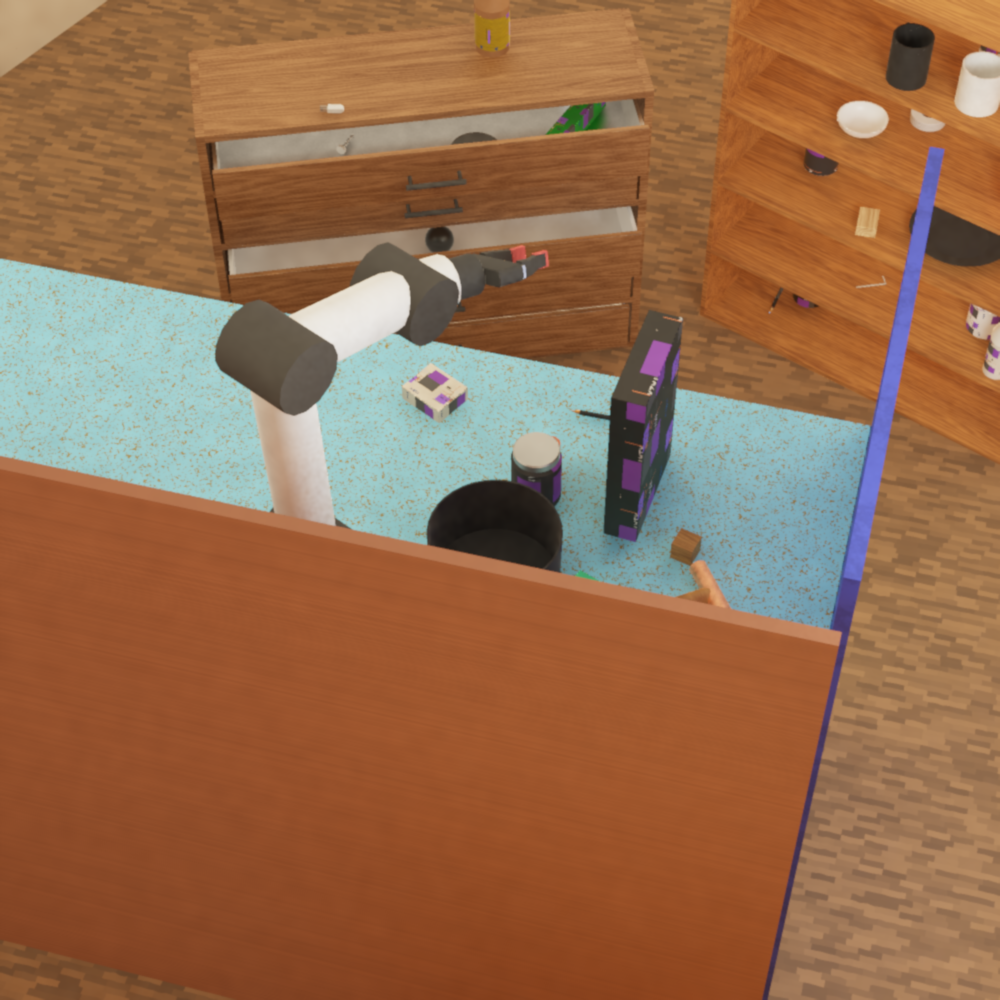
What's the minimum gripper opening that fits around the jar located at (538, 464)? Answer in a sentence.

That'd be about 0.08 metres.

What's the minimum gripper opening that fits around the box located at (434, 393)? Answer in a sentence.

That'd be about 0.09 metres.

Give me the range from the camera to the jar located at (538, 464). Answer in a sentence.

I'd estimate 3.00 metres.

